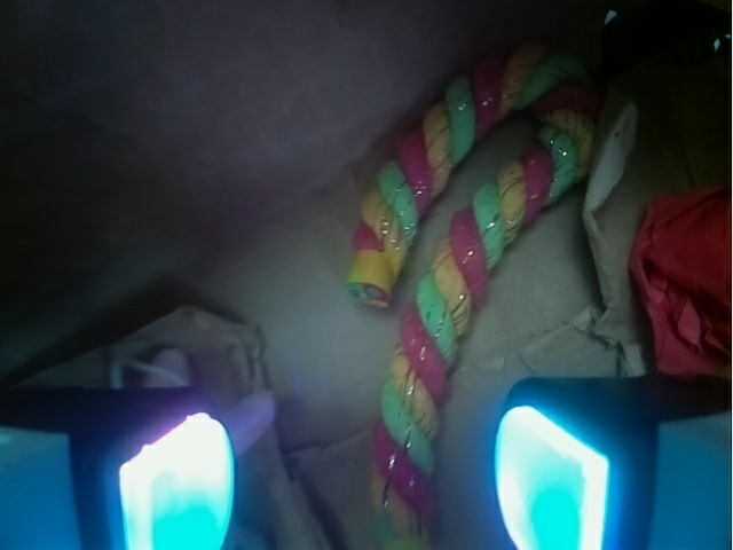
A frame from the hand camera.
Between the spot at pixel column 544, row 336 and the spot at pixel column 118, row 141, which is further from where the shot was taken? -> the spot at pixel column 544, row 336
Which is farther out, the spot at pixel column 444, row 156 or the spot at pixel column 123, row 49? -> the spot at pixel column 444, row 156
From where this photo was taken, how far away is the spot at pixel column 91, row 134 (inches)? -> 3.0 in
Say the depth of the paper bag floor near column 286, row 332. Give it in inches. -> 4.7 in
